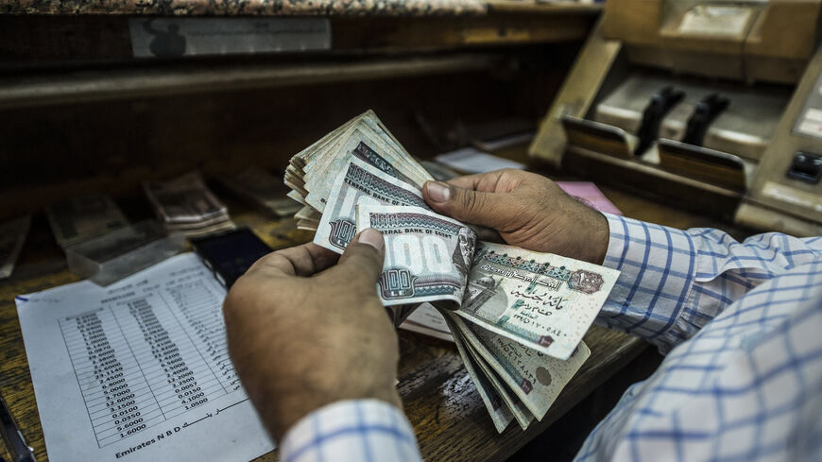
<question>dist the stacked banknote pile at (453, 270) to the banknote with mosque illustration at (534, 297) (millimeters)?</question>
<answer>About 57 millimeters</answer>
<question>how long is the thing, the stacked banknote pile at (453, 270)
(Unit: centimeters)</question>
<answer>About 23.2 centimeters</answer>
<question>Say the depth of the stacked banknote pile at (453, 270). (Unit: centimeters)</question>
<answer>About 38.7 centimeters</answer>
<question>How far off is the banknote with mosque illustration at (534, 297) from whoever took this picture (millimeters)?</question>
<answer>About 387 millimeters</answer>
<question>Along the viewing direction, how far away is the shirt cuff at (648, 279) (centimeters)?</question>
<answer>About 43.0 centimeters</answer>
